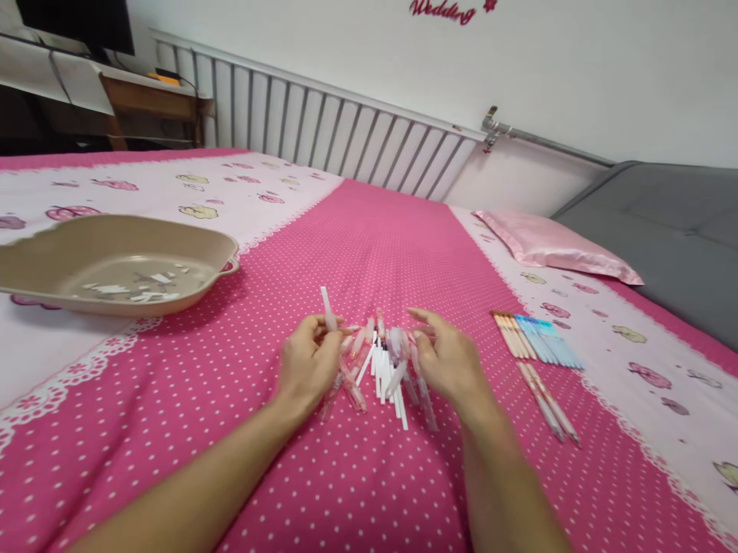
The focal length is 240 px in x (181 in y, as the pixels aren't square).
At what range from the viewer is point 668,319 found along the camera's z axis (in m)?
0.788

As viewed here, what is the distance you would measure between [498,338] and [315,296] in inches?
13.97

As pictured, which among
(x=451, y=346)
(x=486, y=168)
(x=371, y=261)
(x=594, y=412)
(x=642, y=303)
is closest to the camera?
(x=451, y=346)

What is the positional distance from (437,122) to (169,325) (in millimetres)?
1692

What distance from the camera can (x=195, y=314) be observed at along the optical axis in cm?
32.6

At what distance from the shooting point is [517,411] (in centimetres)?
32.1

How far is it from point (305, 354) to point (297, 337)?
0.085 feet

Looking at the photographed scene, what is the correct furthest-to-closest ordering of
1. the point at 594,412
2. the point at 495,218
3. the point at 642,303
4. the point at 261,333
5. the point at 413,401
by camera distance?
the point at 495,218, the point at 642,303, the point at 594,412, the point at 261,333, the point at 413,401

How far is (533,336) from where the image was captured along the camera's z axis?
49.0 cm

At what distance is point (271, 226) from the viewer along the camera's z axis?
0.628m

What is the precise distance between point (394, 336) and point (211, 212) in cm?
58.1

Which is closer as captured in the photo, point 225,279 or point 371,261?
point 225,279

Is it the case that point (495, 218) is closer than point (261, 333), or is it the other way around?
point (261, 333)

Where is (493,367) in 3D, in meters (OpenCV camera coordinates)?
(0.199, 0.193, 0.385)

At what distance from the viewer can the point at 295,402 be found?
20.1 centimetres

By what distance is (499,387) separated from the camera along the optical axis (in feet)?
1.153

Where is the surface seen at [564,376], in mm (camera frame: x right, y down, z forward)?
(336, 230, 414)

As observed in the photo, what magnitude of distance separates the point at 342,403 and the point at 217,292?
10.71 inches

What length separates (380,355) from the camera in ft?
1.135

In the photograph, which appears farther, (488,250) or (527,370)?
(488,250)

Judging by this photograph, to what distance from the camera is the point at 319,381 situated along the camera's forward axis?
0.213 m

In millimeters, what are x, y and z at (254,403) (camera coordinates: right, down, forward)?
(-118, 172, 244)

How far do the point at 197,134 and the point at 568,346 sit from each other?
7.123ft
